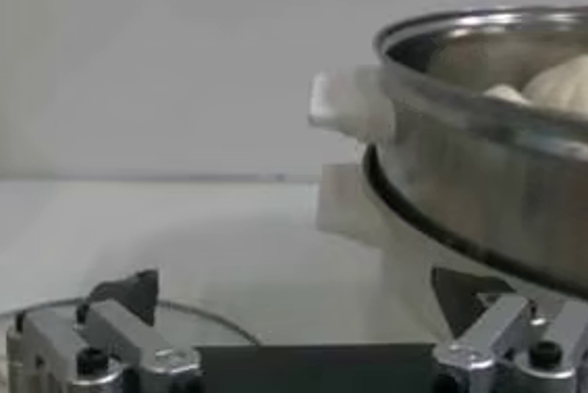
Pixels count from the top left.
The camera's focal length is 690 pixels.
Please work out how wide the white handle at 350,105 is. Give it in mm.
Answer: Approximately 43 mm.
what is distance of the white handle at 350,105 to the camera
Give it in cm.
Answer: 35.1 cm.
